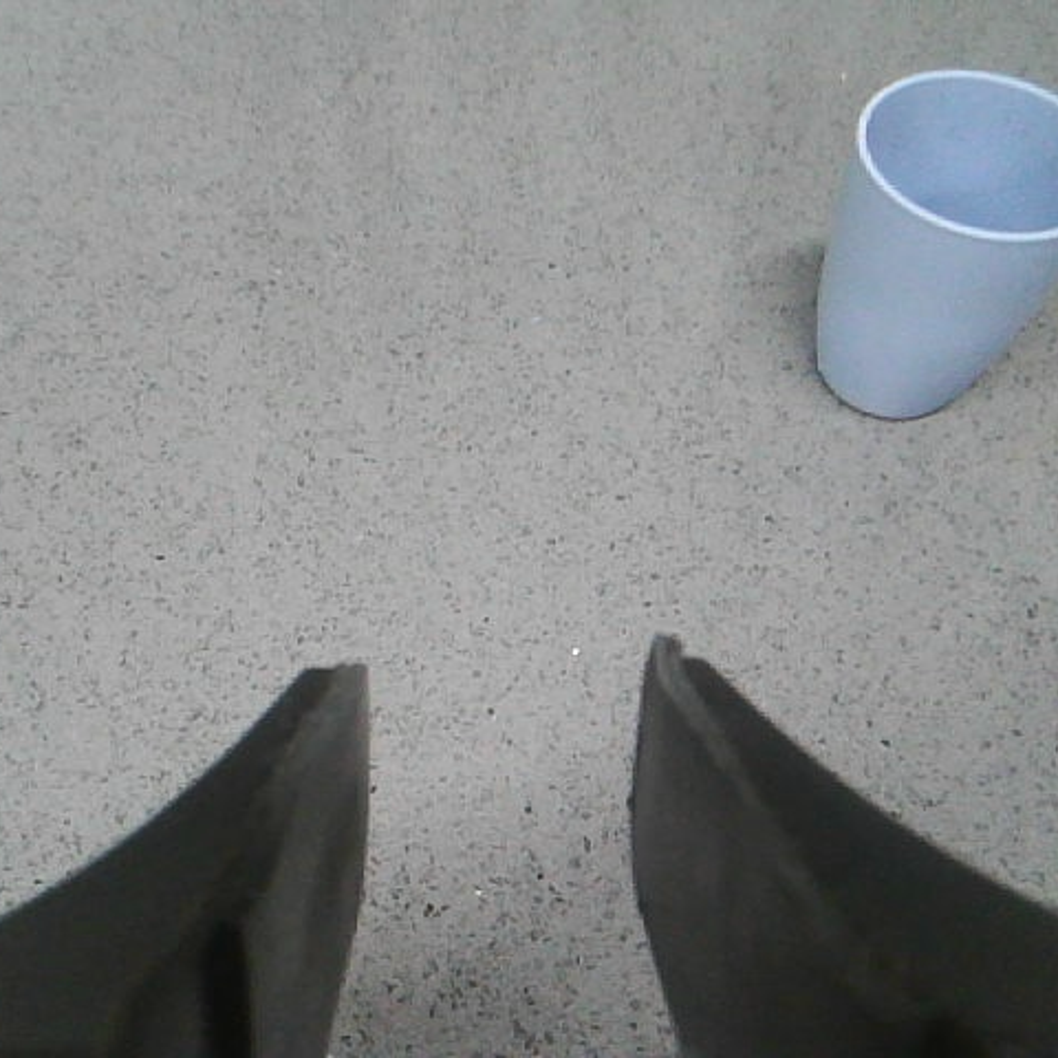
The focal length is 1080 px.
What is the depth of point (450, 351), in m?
0.432
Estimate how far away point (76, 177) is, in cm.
49.0
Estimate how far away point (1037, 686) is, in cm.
35.2
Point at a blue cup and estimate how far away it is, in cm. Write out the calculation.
Location: (977, 181)
Endpoints: (847, 176), (1037, 308)
Apparent span = sqrt((1037 - 847)^2 + (308 - 176)^2) = 231 px
Actual span: about 7.5 cm
Distance from the camera = focal length * actual span / apparent span = 1080 * 7.5 / 231 = 35.1 cm
